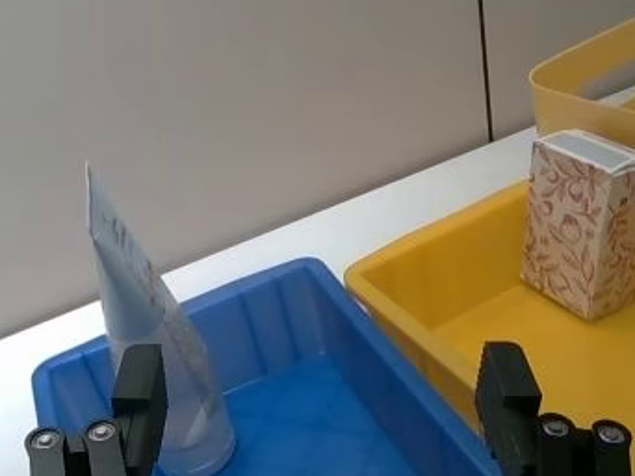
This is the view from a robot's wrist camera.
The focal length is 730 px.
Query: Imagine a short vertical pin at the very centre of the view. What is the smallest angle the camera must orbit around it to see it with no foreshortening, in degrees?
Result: 31°
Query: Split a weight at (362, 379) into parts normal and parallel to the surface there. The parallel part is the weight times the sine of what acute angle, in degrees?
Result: 89°
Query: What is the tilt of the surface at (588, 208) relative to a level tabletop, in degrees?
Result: 87°
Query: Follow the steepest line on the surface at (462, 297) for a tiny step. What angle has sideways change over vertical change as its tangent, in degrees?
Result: 5°
